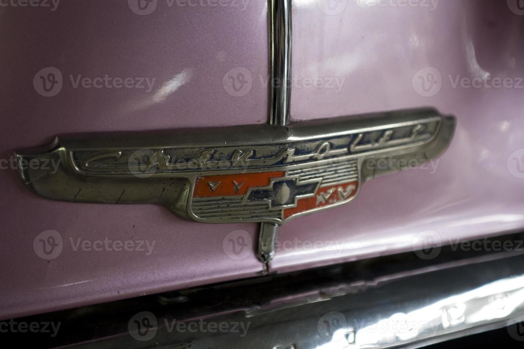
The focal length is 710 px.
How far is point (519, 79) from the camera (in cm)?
69.0
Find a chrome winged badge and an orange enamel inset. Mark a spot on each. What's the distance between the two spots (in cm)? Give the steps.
Chrome winged badge: pixel (239, 166), depth ≈ 59.4 cm
Orange enamel inset: pixel (231, 187), depth ≈ 60.2 cm
Difference in the image plane ≈ 1.9 cm
Depth difference = 60.2 - 59.4 = 0.8 cm
Straight-line distance = √(difference in the image plane² + depth difference²) = √(1.9² + 0.8²) = 2.1 cm
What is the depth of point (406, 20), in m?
0.625
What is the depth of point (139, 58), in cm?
55.8
